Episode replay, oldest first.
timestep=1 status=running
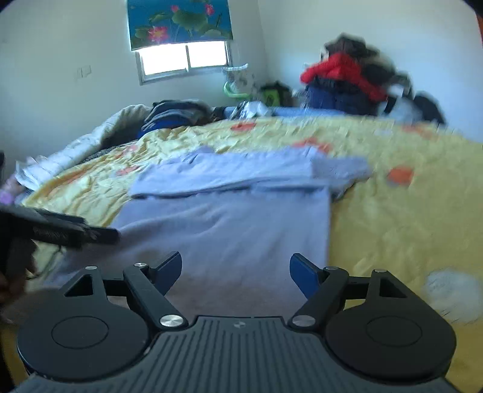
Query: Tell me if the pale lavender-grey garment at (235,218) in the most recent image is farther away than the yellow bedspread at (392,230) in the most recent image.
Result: Yes.
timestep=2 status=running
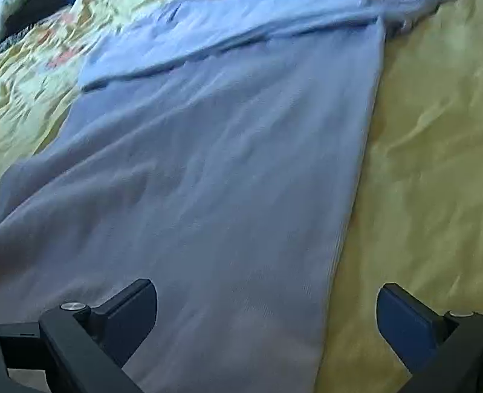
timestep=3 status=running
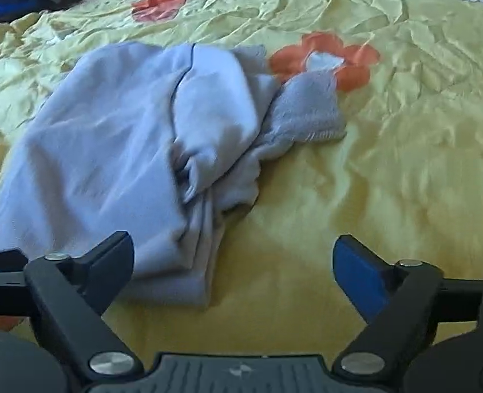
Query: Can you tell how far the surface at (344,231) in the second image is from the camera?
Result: 20.2 centimeters or so.
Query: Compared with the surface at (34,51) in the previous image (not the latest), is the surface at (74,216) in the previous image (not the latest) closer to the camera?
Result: Yes.
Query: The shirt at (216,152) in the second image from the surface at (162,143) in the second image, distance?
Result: Best guess: 4.7 centimeters.
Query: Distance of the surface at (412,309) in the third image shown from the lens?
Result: That's 7.5 centimeters.
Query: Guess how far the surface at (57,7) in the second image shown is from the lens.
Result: That's 103.8 centimeters.
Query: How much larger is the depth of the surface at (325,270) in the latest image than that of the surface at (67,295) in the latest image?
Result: by 12.0 centimeters
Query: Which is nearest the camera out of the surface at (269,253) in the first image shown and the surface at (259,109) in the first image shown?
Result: Looks like the surface at (269,253) in the first image shown.
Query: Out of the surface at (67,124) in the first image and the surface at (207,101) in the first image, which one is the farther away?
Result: The surface at (207,101) in the first image is farther.
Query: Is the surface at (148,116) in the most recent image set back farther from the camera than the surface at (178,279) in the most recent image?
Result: Yes.
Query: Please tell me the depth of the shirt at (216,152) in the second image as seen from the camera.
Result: About 28.2 centimeters from the camera.
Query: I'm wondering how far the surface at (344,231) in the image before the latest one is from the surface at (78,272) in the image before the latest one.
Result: 15.1 centimeters or so.
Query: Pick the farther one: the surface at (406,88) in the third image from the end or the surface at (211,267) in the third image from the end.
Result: The farther one is the surface at (406,88) in the third image from the end.
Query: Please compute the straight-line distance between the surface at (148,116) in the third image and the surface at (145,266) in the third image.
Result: Somewhere around 12.3 centimeters.
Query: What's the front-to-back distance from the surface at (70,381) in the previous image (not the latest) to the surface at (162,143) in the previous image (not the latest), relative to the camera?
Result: My estimate is 23.8 centimeters.
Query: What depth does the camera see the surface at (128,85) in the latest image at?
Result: The surface at (128,85) in the latest image sits about 33.5 centimeters away.
